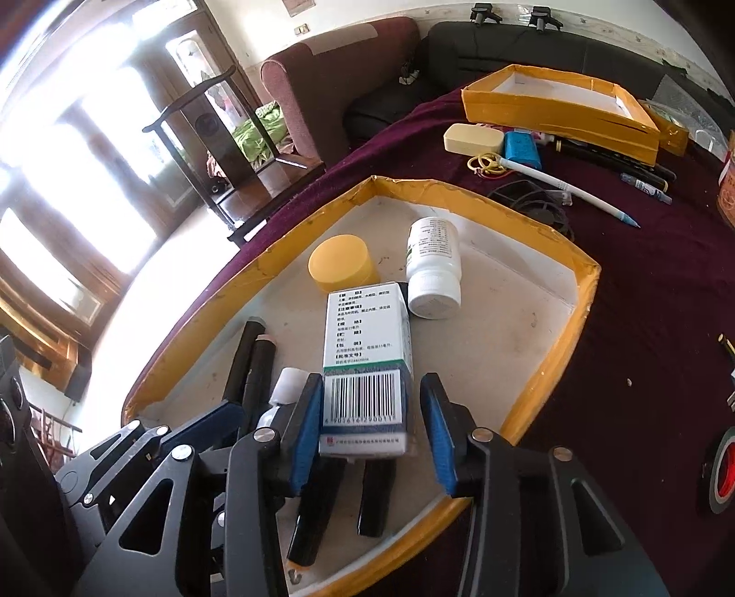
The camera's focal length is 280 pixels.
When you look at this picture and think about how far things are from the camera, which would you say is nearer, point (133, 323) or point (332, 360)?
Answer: Point (332, 360)
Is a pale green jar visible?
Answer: No
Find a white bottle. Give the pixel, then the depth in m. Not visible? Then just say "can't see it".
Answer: (434, 273), 0.149 meters
